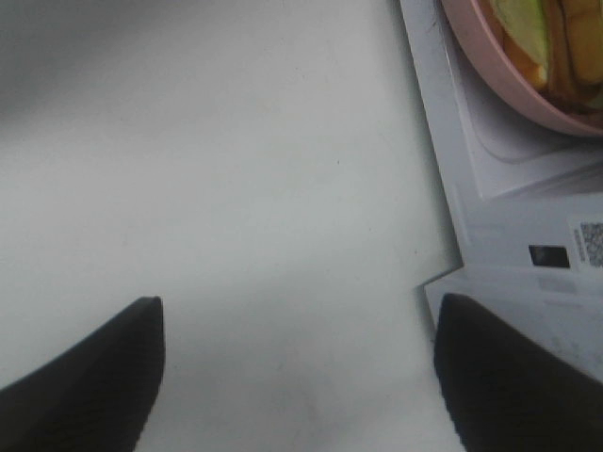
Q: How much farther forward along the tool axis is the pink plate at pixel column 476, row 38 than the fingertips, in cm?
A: Estimated 15.5 cm.
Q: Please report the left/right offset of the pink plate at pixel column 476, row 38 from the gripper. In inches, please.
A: It comes to 3.7 in to the right.
